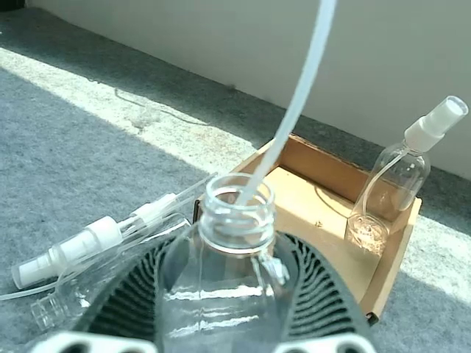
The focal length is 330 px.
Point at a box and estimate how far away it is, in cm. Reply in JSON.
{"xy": [318, 185], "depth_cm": 36.3}
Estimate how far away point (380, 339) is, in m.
0.244
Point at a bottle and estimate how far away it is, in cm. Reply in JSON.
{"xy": [401, 169], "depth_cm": 27.2}
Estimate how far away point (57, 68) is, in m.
0.473
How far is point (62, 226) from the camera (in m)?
0.273
